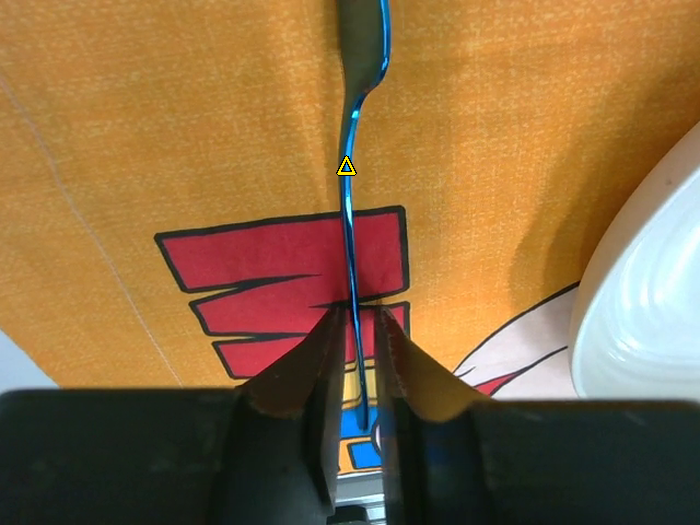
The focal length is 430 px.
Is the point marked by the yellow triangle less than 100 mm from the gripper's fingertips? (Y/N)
Y

